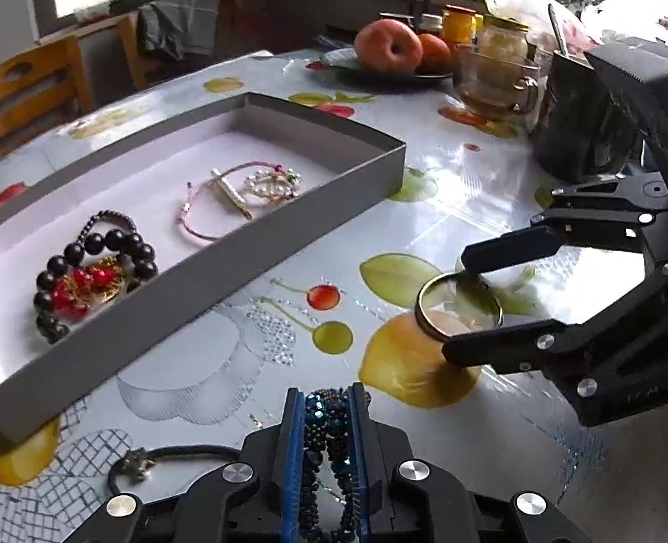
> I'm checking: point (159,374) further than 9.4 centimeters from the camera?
yes
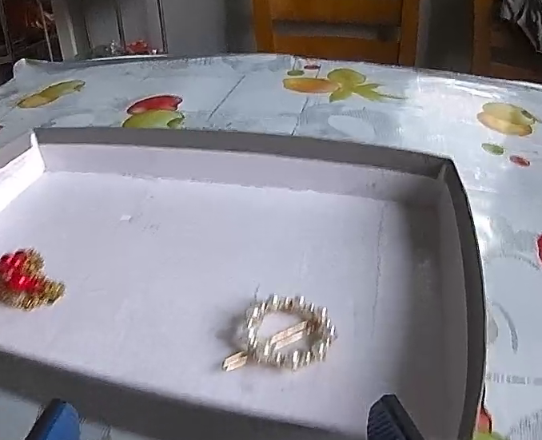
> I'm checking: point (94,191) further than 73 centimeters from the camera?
no
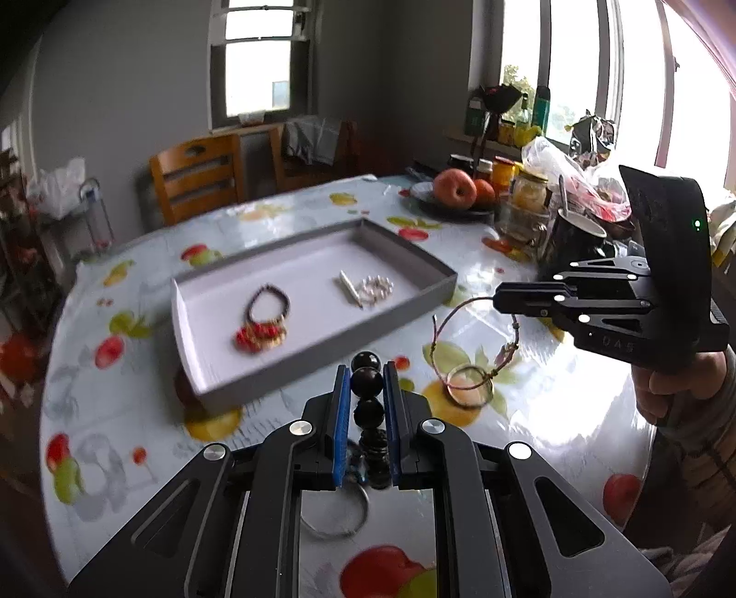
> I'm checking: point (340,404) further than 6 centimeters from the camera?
yes
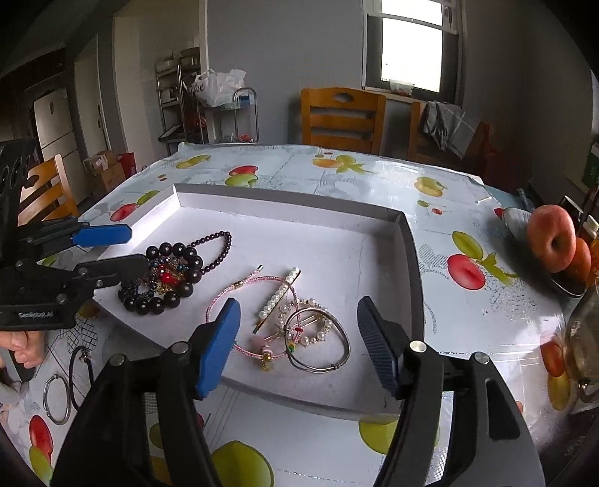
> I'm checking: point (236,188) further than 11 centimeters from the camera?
yes
